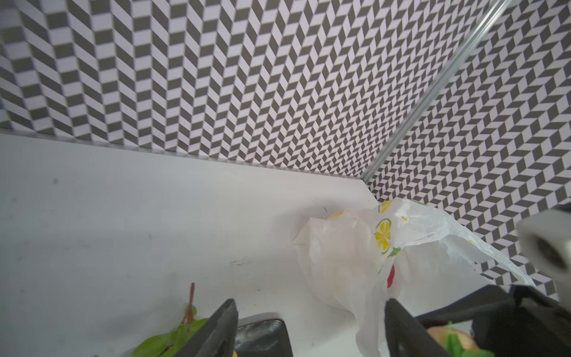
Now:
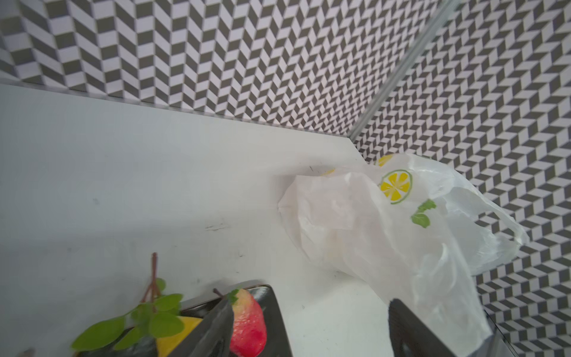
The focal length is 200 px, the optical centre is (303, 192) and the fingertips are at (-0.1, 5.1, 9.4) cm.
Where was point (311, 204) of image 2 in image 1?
[321, 244]
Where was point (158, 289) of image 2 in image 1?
[192, 315]
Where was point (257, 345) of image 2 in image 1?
out of view
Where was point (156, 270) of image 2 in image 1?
[192, 298]
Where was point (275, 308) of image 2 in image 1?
[286, 341]
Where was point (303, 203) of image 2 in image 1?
[315, 243]
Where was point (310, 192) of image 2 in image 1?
[321, 234]
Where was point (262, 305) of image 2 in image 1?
[275, 338]
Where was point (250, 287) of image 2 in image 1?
[265, 320]
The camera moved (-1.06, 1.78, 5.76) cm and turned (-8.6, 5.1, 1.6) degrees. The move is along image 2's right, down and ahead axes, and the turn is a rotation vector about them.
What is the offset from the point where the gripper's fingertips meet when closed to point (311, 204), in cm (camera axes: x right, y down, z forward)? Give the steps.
Same point in image 1: (321, 244)
Lens distortion: small
Corrected for the turn = (321, 244) rotated by (8.6, -5.1, -1.6) degrees = (304, 213)
Shift in y = 213 - 204 = 9 px, too small to triangulate
Depth by eye ~ 35.6 cm
Right of the camera ~ 1.3 cm
Down from the camera ~ 2.0 cm
Offset = (right, down, depth) - fingertips = (1.3, 2.0, 35.6) - (-0.1, 5.1, 9.4) = (1.4, -3.1, 26.2) cm
Is that point where the fingertips would close? no
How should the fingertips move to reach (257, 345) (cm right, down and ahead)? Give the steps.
Same point in image 1: out of view, so can't triangulate
Depth by eye ~ 21.3 cm
Right of the camera ~ -5.0 cm
Down from the camera ~ 15.2 cm
Offset = (right, down, depth) - fingertips = (-5.0, 15.2, 21.3) - (-0.1, 5.1, 9.4) = (-4.9, 10.1, 11.9) cm
Is that point where the fingertips would close? no
